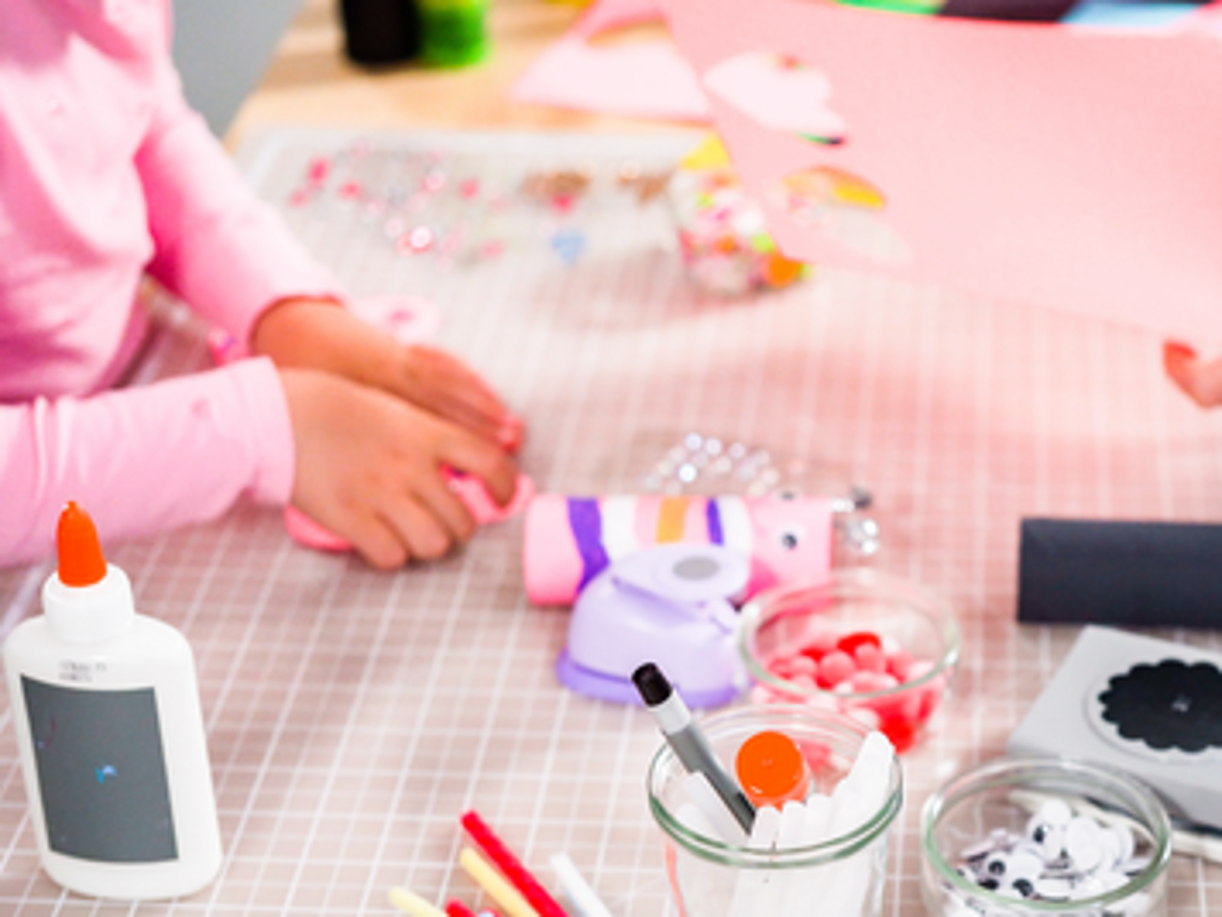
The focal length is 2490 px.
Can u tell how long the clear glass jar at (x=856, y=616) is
~0.078 m.
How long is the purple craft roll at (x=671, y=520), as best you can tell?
~0.112 m.
